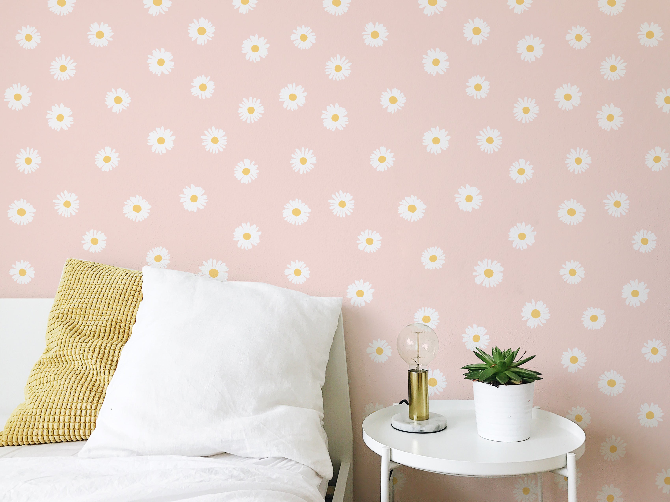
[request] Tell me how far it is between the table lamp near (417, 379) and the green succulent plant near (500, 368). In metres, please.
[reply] 0.184
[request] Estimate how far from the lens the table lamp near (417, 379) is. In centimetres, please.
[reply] 144.3
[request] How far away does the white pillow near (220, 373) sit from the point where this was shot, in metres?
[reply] 1.348
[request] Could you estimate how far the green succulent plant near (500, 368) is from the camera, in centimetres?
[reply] 136.8
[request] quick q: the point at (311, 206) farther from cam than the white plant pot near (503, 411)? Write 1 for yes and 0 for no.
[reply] 1
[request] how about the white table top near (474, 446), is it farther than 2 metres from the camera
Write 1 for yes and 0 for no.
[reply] 0
